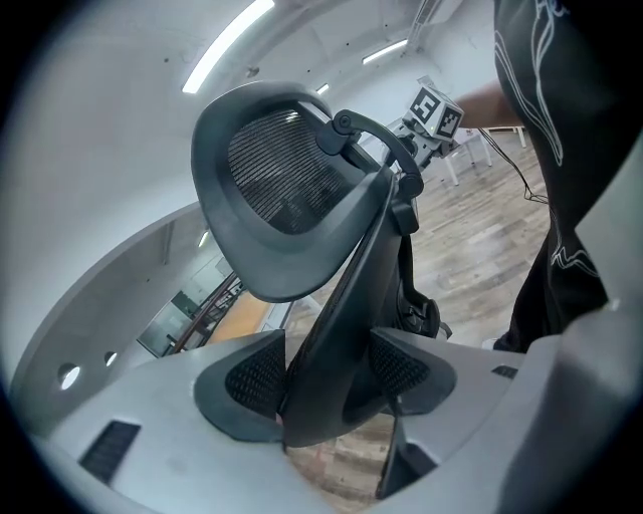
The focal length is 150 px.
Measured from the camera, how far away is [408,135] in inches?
9.89

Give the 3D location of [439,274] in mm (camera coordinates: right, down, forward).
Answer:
(972, 157, 1088)

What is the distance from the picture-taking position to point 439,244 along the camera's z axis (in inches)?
51.22

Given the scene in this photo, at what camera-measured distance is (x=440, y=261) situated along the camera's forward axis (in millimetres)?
1163

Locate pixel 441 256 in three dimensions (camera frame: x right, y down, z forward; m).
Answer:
(1.085, 0.006, 1.191)

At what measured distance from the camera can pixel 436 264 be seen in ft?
3.849

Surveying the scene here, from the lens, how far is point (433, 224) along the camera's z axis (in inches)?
61.54

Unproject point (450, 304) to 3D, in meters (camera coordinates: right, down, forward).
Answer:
(0.888, 0.343, 0.852)

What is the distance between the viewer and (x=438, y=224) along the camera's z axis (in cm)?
150.3

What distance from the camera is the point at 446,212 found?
1536 mm

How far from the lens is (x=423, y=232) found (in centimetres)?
160.1

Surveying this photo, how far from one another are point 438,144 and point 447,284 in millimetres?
1147

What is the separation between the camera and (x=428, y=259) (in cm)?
127.9

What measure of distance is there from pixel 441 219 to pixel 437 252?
0.580 metres

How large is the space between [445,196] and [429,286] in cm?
159.9
